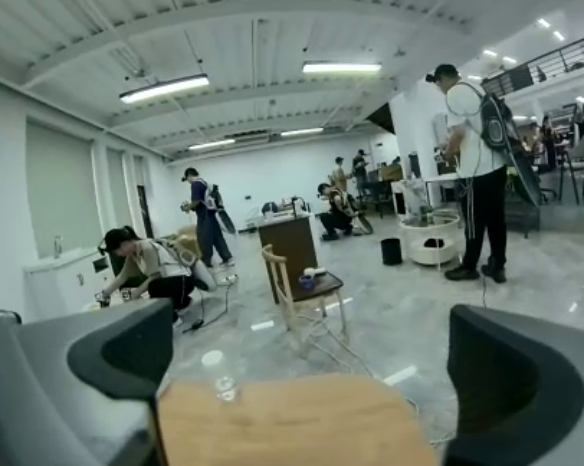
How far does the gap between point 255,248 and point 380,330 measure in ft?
11.245

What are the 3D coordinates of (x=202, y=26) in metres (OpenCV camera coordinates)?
(-0.988, -2.087, 1.568)

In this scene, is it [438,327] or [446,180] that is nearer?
[438,327]

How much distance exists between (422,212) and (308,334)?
3305 mm

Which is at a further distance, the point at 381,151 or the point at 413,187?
the point at 381,151

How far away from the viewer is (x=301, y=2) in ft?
4.455

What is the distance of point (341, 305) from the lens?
1.335m

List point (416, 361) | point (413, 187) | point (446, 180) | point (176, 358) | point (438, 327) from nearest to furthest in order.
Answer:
point (416, 361) < point (438, 327) < point (176, 358) < point (446, 180) < point (413, 187)

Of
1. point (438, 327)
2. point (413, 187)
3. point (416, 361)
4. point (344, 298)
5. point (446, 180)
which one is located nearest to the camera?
point (416, 361)

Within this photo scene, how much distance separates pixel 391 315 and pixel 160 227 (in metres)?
5.385

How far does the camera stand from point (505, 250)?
4.341 feet

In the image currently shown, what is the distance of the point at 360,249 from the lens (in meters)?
3.061

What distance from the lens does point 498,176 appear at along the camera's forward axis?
3.732ft

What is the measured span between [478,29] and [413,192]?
283.1 centimetres

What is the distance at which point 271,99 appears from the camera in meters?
3.821

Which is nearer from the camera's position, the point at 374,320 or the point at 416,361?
the point at 416,361

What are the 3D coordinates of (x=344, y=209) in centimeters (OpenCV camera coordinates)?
(88.9, -39.3, 359.7)

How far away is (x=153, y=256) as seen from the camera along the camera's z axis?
5.770 feet

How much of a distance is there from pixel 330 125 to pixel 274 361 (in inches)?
199.91

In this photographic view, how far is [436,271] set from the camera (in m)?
1.869

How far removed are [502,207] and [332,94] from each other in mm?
3914

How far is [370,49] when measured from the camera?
7.746ft

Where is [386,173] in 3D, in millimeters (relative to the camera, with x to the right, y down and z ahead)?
(2209, -1363, 4669)
